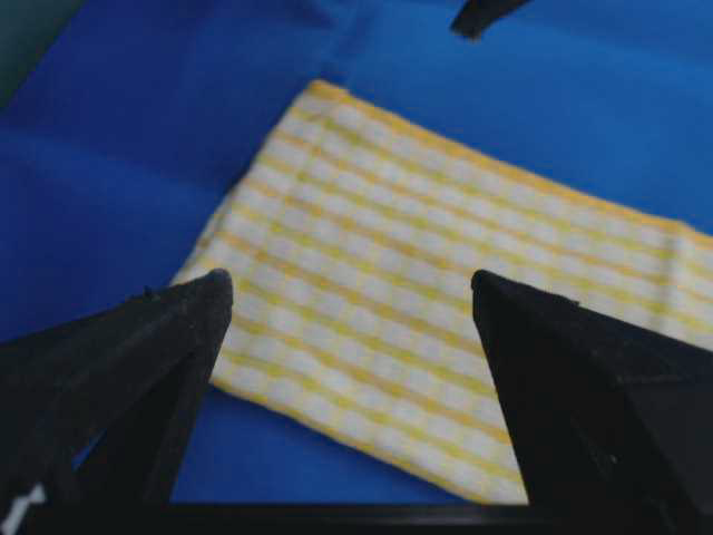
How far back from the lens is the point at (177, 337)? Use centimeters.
11.4 centimeters
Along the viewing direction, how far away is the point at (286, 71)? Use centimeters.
32.2 centimeters
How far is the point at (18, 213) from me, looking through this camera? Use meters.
0.289 meters
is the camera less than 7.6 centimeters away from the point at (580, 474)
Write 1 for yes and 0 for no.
0
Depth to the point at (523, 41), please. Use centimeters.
32.9 centimeters
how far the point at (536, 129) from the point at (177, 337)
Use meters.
0.232 meters
